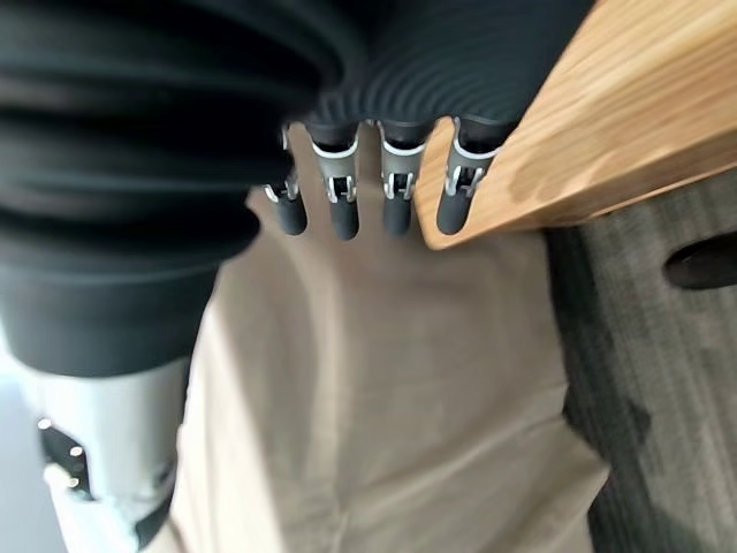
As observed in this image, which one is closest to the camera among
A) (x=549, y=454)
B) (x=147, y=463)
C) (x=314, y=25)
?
(x=314, y=25)

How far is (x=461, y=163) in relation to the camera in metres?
0.130

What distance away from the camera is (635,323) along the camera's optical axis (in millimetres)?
570

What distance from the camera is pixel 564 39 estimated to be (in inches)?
2.52

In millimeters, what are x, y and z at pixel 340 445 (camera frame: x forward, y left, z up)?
(331, 10, -137)

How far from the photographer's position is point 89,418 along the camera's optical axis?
94 mm

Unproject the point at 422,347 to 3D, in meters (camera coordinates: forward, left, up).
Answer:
(0.393, -0.077, -0.058)

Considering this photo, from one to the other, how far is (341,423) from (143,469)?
0.790ft

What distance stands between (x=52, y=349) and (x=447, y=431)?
37.8cm

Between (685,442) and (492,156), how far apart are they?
0.667 metres

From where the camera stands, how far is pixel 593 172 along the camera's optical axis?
0.278 m

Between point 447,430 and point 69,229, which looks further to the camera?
point 447,430

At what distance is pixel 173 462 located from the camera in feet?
0.391

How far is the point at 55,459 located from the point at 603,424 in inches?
28.81

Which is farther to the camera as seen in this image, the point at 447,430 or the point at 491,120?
the point at 447,430

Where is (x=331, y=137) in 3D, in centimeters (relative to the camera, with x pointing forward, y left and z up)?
(12.3, 0.7, 5.3)

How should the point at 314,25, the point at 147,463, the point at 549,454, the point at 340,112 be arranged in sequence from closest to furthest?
the point at 314,25 < the point at 340,112 < the point at 147,463 < the point at 549,454

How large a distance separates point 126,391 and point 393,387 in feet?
0.983

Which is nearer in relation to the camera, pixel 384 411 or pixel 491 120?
pixel 491 120

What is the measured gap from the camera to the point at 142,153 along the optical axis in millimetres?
50

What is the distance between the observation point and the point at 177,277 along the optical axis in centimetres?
6.7

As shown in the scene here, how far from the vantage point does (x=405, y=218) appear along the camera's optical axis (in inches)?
7.06

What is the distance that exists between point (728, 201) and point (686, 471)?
39.6cm
